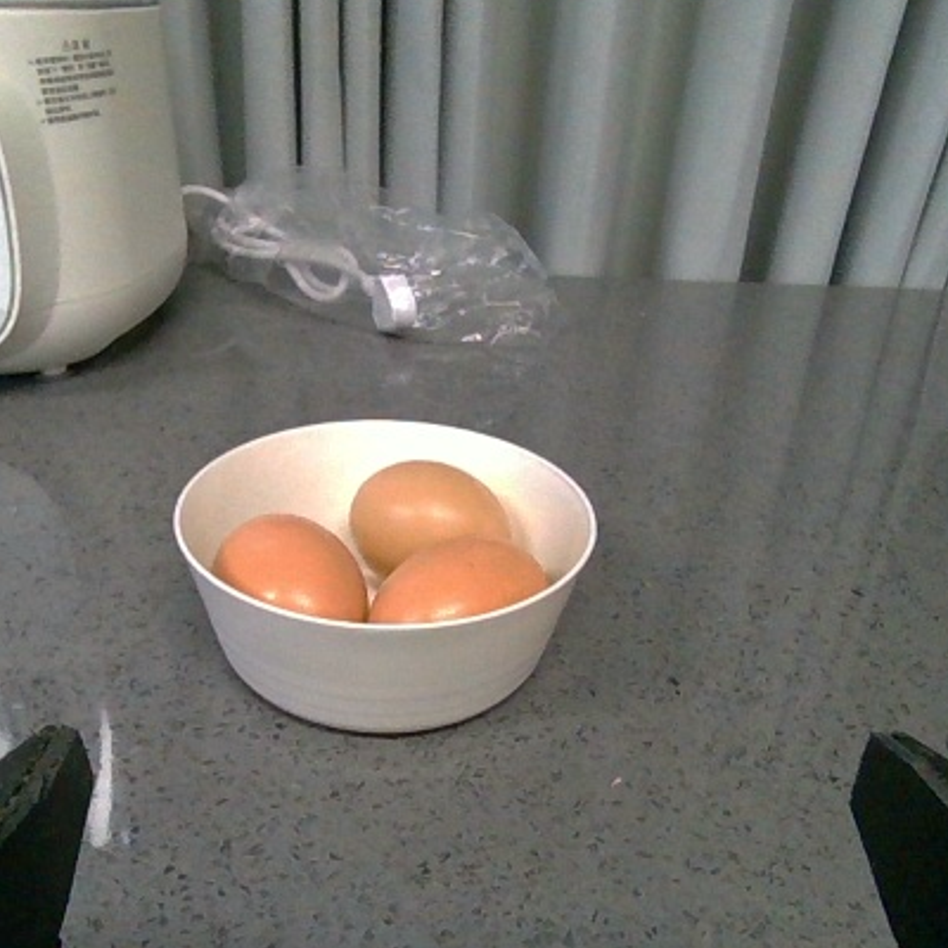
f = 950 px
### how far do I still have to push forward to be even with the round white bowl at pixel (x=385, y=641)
0.105m

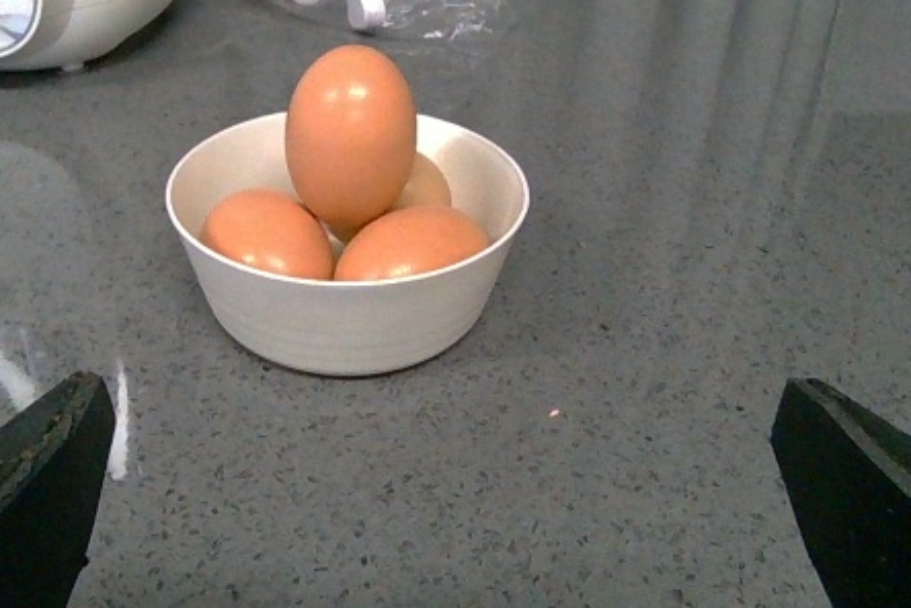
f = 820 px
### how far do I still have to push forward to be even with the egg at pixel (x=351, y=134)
0.156m

